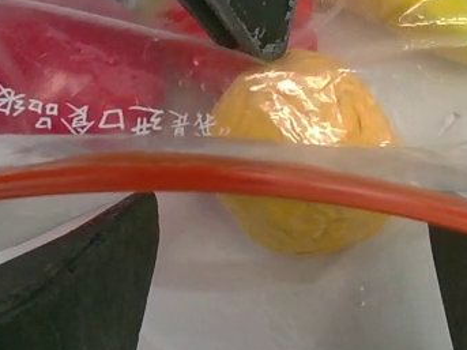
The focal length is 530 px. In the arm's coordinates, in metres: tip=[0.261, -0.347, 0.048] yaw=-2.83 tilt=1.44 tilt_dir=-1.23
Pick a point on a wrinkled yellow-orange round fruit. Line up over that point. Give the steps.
Wrinkled yellow-orange round fruit: pixel (304, 100)
Where the gripper would land: (292, 204)
Error right in the image ~ 0.008 m
Error up in the image ~ 0.019 m
Image right, in the arm's axes = (cos(yaw), sin(yaw)) = (cos(-2.83), sin(-2.83)) = (-0.952, -0.307)
Image up, in the arm's axes = (-sin(yaw), cos(yaw)) = (0.307, -0.952)
Move = error right * image right + error up * image up = 0.008 * (-0.952, -0.307) + 0.019 * (0.307, -0.952) = (-0.002, -0.021) m
New position = tip + move = (0.261, -0.347) + (-0.002, -0.021) = (0.259, -0.368) m
Distance to move = sqrt((-0.002)**2 + (-0.021)**2) = 0.021 m
Lined up before the move (within 0.02 m)? 0.021 >= 0.02, so no
